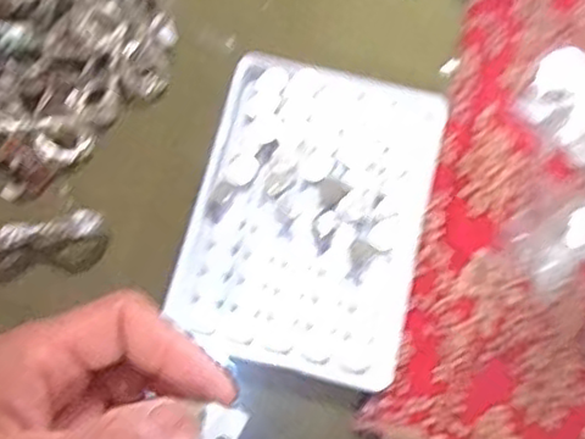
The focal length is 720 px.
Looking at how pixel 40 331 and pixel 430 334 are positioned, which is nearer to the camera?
pixel 40 331

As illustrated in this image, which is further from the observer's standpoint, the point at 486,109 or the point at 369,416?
the point at 486,109

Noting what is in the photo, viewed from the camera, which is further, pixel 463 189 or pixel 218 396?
pixel 463 189

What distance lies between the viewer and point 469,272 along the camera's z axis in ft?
0.975

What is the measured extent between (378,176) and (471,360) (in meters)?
0.085

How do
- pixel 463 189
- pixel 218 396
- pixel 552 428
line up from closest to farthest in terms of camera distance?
pixel 218 396, pixel 552 428, pixel 463 189

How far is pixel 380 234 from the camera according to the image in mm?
299

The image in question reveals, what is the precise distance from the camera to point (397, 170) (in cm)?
30.4

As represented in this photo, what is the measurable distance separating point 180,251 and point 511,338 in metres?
0.140

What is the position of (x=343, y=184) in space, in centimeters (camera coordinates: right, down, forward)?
(2.1, -1.5, 30.4)

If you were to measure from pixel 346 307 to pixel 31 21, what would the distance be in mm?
184

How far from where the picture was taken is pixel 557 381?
28.6 cm

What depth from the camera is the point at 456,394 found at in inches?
11.15

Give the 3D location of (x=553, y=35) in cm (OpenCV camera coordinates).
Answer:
(12.2, -8.6, 33.2)

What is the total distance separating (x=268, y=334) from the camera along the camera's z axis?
0.957 feet

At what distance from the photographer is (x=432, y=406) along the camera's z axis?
28.1cm

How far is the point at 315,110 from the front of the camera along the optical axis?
31.2cm

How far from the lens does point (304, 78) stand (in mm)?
317

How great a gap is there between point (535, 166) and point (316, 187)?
9.6 cm

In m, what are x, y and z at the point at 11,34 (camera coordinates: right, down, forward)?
(-0.119, -0.078, 0.306)

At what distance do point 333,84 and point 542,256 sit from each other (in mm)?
117

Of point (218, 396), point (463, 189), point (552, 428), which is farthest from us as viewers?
point (463, 189)

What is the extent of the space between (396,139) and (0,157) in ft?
0.559
